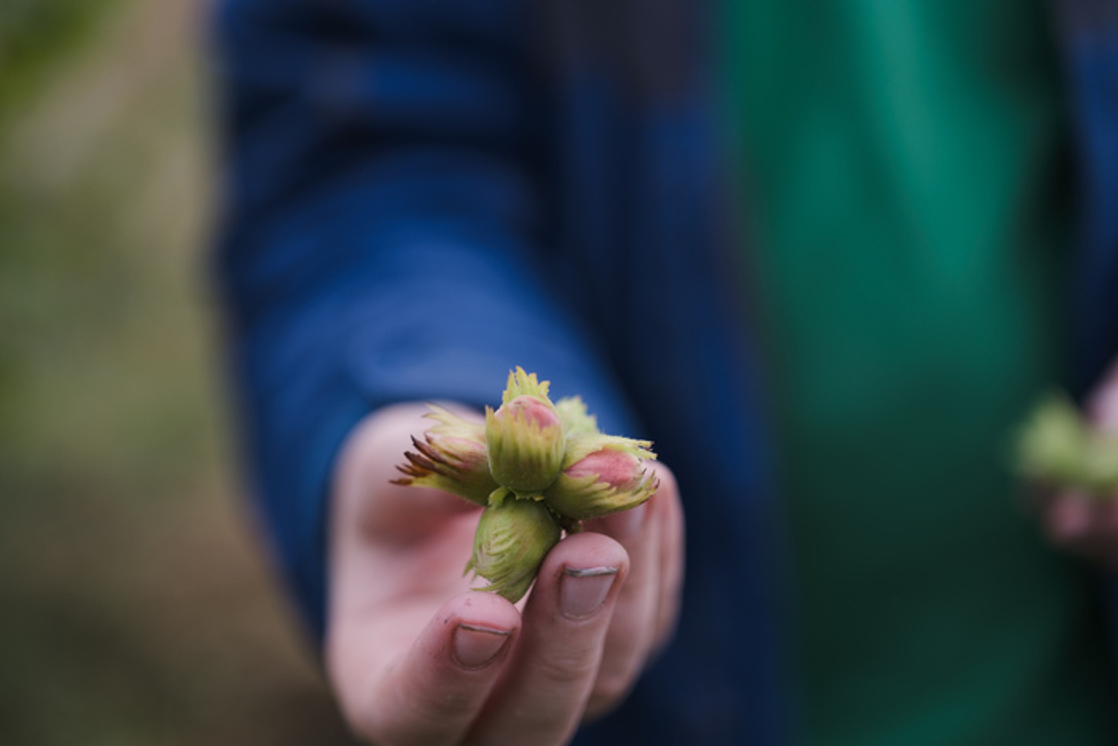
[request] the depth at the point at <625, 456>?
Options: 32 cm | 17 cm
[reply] 32 cm
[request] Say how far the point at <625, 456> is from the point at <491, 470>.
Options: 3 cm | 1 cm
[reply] 3 cm
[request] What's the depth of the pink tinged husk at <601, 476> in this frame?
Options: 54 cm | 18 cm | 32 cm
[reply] 32 cm
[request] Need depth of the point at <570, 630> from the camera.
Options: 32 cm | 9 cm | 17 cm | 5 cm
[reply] 32 cm
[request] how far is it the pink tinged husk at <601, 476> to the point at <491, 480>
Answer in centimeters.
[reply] 3 cm.
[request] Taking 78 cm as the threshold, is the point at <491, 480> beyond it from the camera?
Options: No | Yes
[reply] No
